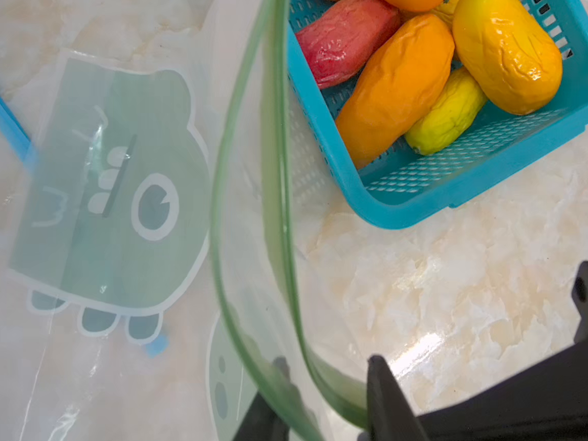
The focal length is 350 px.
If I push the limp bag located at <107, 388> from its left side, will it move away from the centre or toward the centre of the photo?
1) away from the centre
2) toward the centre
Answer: 2
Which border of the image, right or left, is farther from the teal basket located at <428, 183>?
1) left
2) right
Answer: 1
